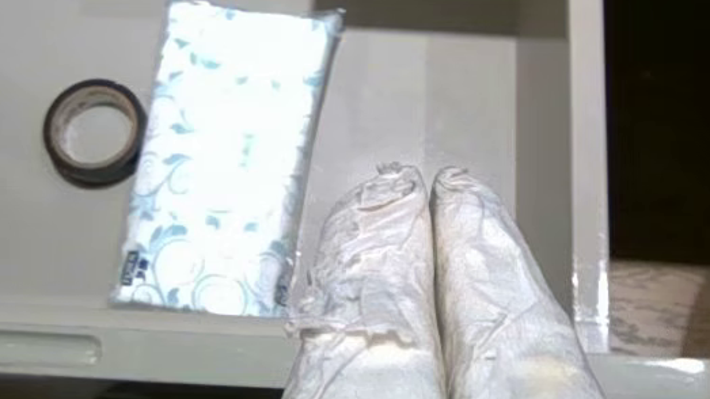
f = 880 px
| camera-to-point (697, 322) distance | 89.5 centimeters. |
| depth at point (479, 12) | 58.3 centimeters. |
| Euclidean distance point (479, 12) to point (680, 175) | 46.2 centimeters. |
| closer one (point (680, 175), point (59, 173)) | Point (59, 173). |
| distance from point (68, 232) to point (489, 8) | 30.6 centimeters. |
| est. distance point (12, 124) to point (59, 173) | 4.6 centimeters. |
